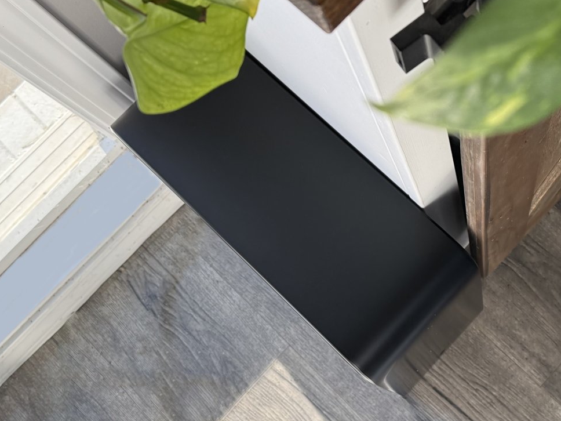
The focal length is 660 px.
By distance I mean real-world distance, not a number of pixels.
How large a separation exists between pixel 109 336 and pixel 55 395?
0.49ft

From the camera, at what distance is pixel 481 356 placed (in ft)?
3.73

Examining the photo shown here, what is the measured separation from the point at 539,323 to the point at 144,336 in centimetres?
71

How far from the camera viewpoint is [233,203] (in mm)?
678

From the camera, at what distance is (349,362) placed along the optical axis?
0.65m

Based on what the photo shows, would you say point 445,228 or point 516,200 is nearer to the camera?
point 516,200

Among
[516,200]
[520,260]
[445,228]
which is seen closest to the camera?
[516,200]

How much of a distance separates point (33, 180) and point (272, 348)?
1.66ft

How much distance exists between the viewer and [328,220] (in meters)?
0.66

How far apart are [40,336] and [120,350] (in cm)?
15

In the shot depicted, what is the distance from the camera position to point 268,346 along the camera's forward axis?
121 cm

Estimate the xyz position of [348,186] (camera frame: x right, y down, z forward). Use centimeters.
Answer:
(7, -2, 67)

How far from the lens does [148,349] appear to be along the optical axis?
1.24m

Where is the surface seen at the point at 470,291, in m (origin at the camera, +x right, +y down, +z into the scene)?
(0.21, 0.09, 0.72)

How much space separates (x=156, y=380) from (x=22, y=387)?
26 centimetres

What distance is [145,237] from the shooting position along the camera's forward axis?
1279mm

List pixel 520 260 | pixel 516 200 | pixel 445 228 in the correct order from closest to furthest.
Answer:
pixel 516 200, pixel 445 228, pixel 520 260

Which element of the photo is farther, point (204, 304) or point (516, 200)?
point (204, 304)

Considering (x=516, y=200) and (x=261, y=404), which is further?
(x=261, y=404)

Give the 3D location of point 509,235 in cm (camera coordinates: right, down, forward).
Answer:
(27, 3, 79)

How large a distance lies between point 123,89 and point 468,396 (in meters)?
0.77

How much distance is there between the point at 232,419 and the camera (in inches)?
47.2

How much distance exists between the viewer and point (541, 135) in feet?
1.55
